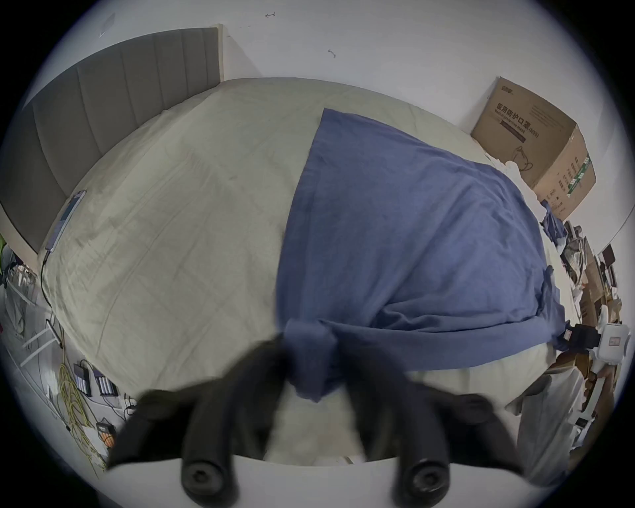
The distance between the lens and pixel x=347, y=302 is 0.138 m.
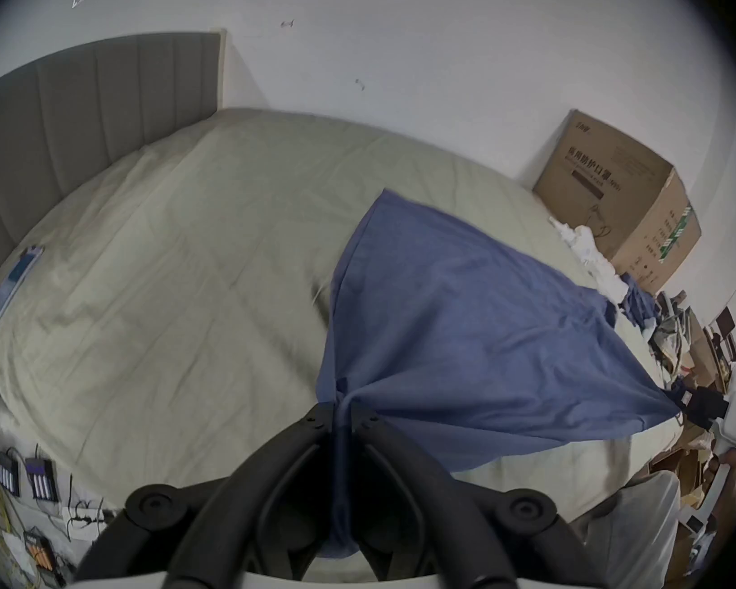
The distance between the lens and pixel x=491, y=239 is 0.443 m.
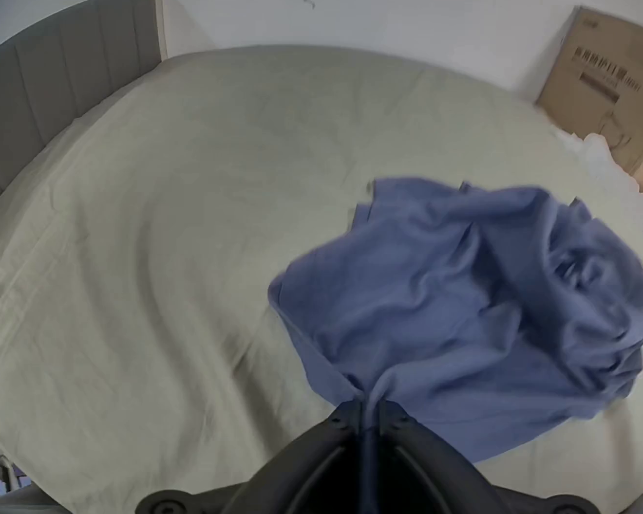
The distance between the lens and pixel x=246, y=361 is 0.170 m.
